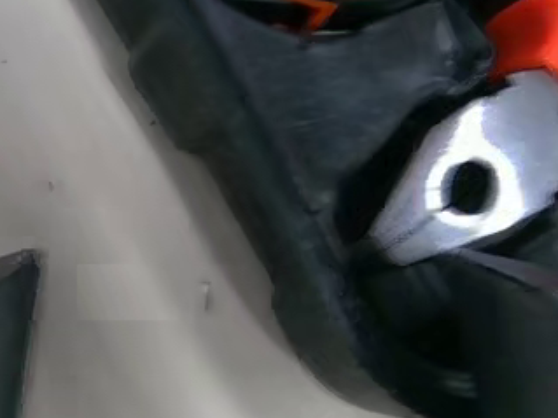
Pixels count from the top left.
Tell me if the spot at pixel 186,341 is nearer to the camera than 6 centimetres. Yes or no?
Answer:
No.
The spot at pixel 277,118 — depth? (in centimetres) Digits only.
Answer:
9.8
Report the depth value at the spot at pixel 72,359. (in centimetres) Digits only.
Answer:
10.1
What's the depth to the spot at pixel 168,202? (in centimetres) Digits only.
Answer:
11.3
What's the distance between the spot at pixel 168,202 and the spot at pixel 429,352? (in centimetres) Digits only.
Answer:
4.7
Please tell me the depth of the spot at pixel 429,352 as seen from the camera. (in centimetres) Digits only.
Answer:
10.9
